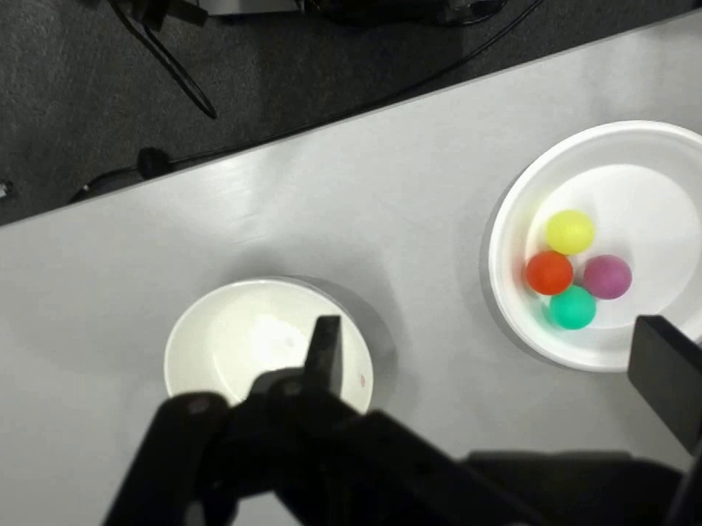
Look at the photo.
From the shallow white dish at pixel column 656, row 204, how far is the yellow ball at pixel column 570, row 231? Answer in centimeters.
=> 8.8
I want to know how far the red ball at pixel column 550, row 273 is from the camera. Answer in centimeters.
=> 44.3
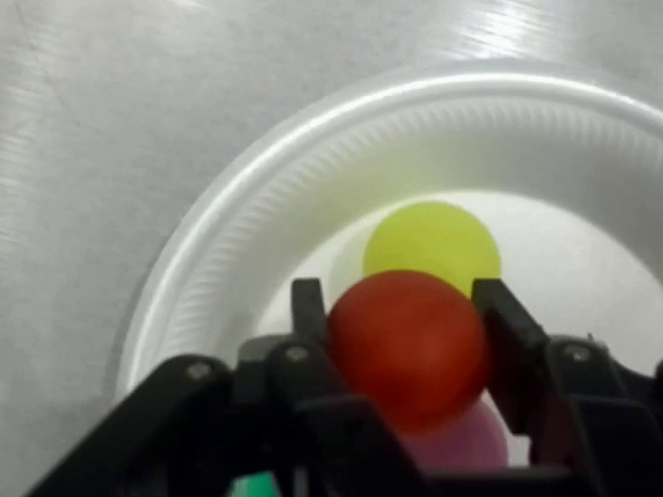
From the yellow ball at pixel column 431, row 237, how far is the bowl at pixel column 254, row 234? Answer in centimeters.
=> 5.6
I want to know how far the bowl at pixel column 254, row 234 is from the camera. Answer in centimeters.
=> 20.1
